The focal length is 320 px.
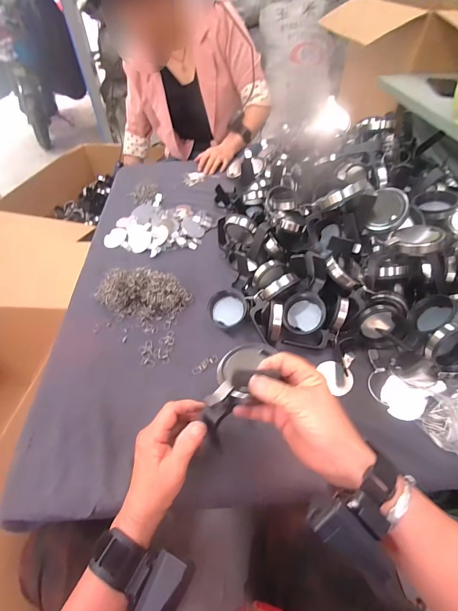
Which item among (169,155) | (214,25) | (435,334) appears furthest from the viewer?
(169,155)

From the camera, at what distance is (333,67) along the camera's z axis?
2.045m

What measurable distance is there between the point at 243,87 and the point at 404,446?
1.100 metres

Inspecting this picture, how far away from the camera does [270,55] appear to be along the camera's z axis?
210.7cm

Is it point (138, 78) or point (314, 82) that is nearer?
point (138, 78)

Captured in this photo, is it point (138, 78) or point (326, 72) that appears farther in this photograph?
point (326, 72)

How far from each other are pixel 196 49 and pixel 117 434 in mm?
1126

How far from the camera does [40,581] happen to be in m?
0.385

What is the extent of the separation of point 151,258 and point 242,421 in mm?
418

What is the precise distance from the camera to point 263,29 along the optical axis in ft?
6.693

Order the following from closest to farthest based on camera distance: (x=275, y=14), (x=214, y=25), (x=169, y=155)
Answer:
1. (x=214, y=25)
2. (x=169, y=155)
3. (x=275, y=14)

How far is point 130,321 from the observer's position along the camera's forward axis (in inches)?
22.88

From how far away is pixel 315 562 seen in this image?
1.351 feet

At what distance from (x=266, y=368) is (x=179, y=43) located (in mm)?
1324

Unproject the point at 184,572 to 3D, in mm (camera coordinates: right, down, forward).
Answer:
(-41, 244, 287)

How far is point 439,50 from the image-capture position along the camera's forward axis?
35.35 inches

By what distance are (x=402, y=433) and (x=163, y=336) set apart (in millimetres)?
388

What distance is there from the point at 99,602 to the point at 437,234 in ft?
1.926

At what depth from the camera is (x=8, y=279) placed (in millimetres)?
1011

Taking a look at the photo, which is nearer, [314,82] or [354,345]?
[354,345]

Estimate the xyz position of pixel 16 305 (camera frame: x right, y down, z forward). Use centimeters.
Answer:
(-70.2, 0.1, 104.8)

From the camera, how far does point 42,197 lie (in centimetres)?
133.2

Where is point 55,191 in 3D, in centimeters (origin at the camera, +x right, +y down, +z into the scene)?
(-75.3, -49.2, 138.6)
